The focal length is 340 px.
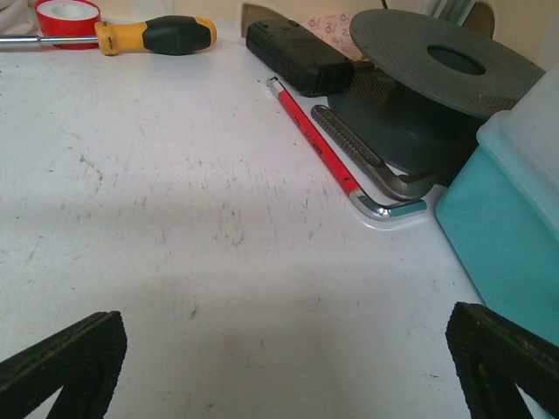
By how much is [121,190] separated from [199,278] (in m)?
0.08

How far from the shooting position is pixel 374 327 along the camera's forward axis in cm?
18.4

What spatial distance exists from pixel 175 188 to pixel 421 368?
6.92 inches

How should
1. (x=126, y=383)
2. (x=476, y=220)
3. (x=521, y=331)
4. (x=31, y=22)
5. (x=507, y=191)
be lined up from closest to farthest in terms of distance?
(x=521, y=331) < (x=126, y=383) < (x=507, y=191) < (x=476, y=220) < (x=31, y=22)

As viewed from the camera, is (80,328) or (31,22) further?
(31,22)

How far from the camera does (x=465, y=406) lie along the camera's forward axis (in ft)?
0.54

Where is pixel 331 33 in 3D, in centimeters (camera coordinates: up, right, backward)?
(20.7, 6.5, -40.0)

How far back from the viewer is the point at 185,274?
0.18 m

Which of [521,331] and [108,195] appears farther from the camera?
[108,195]

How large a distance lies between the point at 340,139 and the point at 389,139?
49 mm

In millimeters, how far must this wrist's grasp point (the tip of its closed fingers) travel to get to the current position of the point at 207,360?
77

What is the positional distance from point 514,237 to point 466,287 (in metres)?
0.05

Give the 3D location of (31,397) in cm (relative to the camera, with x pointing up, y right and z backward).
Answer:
(-3.5, -4.6, -6.3)

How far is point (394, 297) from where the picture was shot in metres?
0.20

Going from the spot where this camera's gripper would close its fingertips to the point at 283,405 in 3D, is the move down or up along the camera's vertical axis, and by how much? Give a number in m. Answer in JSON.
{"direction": "down", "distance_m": 0.054}

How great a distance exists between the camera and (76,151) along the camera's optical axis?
0.22 metres

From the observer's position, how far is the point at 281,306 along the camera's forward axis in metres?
0.18

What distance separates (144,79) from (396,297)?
10.39 inches

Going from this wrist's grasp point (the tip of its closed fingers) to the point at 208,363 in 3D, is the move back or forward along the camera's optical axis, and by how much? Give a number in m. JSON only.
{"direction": "forward", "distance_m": 0.058}

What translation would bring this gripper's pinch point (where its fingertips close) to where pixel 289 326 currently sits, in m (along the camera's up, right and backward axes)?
(-0.028, 0.006, -0.079)

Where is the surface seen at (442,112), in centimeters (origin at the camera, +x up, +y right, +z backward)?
(8.5, 14.6, -29.8)

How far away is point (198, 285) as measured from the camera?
0.18 metres

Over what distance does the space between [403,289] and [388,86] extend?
0.770 ft

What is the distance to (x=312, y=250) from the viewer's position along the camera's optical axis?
0.21m

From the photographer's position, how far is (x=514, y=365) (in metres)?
0.07

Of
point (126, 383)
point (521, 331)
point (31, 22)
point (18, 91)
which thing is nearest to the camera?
point (521, 331)

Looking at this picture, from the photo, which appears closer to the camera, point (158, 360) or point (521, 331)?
point (521, 331)
